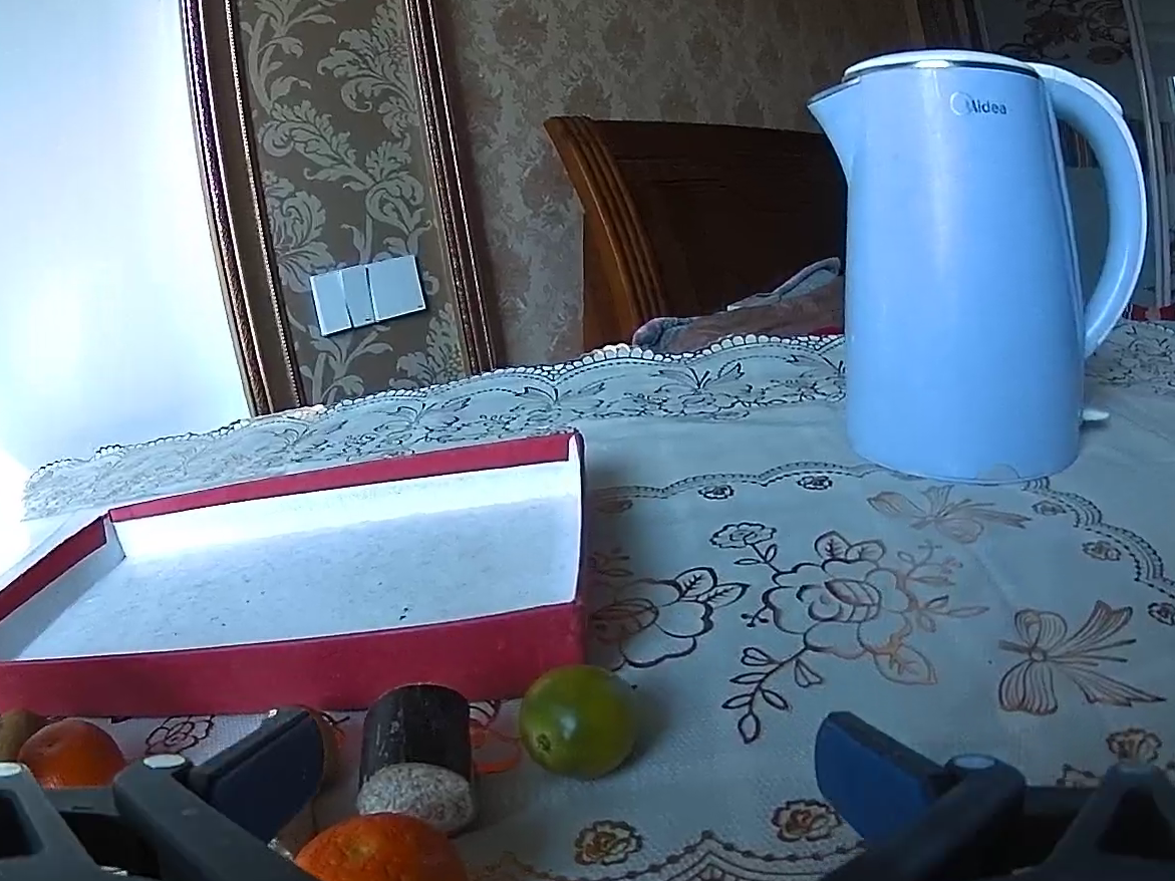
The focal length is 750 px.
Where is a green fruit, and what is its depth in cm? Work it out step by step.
Location: (577, 722)
Opposite edges: (520, 711), (636, 730)
Apparent size = sqrt((636 - 520)**2 + (730 - 711)**2) = 118 px
True size ~ 3.5 cm
Depth = focal length * true size / apparent size = 750 * 3.5 / 118 = 22.2 cm
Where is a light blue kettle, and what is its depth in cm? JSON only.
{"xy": [963, 281], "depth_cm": 33.9}
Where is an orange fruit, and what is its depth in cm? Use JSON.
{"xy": [386, 868], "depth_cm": 15.5}
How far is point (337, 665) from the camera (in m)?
0.248
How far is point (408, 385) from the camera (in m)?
1.157
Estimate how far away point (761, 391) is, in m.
0.580
